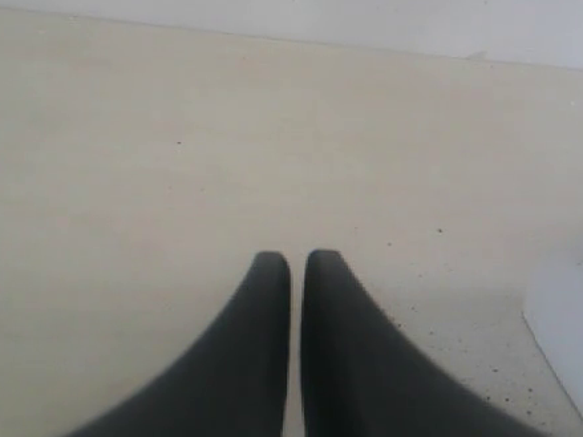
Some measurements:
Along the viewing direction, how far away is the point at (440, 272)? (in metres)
0.411 metres

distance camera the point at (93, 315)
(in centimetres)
34.1 centimetres

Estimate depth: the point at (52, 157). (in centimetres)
43.9 centimetres

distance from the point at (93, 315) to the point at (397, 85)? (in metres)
0.389 metres

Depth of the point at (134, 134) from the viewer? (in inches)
18.8 inches

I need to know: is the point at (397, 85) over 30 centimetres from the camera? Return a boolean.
True

